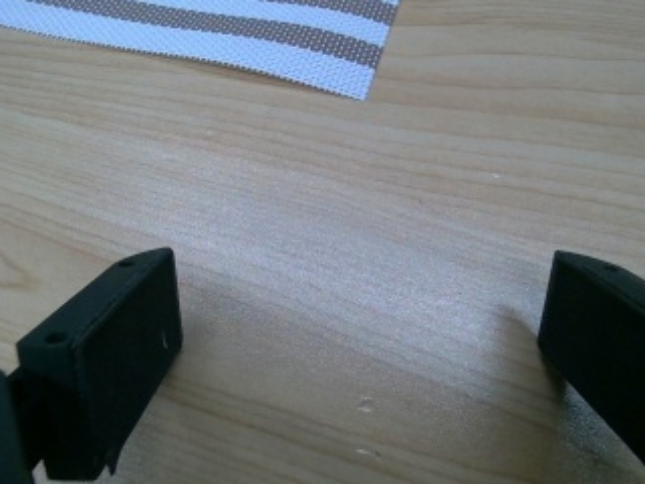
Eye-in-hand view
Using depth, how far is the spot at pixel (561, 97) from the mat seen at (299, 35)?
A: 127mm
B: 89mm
B
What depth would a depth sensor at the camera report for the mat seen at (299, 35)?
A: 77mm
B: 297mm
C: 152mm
C
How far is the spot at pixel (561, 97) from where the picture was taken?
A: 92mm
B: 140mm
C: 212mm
B
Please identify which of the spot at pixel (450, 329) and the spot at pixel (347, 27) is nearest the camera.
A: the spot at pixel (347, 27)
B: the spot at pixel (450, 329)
B
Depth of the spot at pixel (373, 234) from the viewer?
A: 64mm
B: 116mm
B
